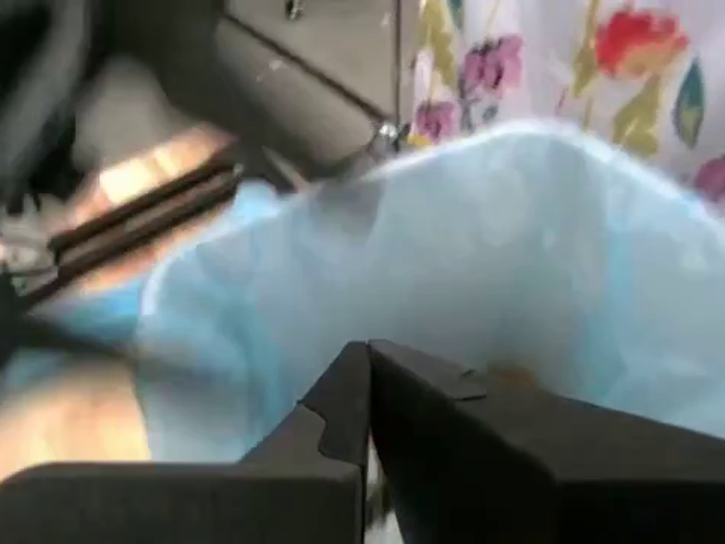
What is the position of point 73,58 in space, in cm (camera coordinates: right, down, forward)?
(-6.7, -5.0, 10.7)

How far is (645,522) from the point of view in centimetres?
3.6

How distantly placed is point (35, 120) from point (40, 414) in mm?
468

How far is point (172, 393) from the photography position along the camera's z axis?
18.2cm

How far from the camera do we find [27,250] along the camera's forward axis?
0.569m

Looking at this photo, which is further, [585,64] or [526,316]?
[585,64]

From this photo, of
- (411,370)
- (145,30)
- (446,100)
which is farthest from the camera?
(446,100)

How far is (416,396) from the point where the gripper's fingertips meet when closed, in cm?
3.5

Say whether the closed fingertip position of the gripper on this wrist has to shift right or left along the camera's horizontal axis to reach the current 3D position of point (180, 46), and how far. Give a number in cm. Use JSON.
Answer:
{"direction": "left", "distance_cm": 4.4}

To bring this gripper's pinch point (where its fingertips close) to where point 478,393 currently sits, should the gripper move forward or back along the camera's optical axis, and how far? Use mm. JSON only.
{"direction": "back", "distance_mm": 44}

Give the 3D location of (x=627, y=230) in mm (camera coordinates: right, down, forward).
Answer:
(118, -19, 229)

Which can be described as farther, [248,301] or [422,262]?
[422,262]

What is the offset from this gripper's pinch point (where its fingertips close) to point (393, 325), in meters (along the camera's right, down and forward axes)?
(0.017, 0.012, 0.179)

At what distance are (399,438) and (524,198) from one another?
212 millimetres

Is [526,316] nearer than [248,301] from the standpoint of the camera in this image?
No

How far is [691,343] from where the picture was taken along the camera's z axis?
0.700 ft

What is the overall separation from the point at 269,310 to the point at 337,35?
9.023ft

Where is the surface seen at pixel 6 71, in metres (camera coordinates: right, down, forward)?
(-0.079, -0.044, 0.101)

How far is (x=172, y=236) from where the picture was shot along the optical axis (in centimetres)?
61.0

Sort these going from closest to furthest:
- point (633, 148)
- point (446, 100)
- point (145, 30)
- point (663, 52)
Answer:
point (145, 30)
point (663, 52)
point (633, 148)
point (446, 100)

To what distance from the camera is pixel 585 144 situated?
0.236m

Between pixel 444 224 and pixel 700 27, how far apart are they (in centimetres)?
91.4

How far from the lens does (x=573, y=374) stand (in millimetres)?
299

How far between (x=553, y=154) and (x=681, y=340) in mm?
100

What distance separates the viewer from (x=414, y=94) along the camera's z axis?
1570 mm

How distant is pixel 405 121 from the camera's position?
1.728 m

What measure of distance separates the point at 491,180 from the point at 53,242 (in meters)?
0.580
